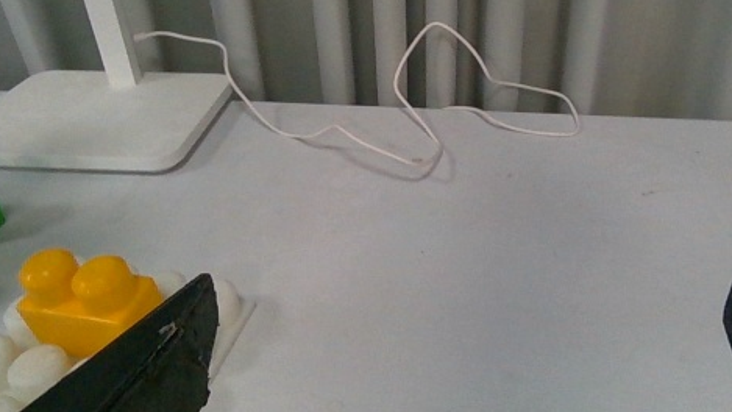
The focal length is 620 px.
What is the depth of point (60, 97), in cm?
58.2
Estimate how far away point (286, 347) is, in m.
0.344
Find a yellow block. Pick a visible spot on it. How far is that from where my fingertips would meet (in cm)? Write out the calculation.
Where the fingertips would meet: pixel (456, 290), depth ≈ 10.0 cm
Yellow block: pixel (75, 308), depth ≈ 29.8 cm
Ahead = object depth − fingertip depth = 29.8 − 10.0 = 19.8 cm
Right of the fingertips ≈ -16.8 cm
Down from the fingertips ≈ 5.3 cm
Distance = √(ahead² + right² + down²) = √(19.8² + (-16.8)² + 5.3²) = 26.5 cm
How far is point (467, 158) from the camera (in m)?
0.511
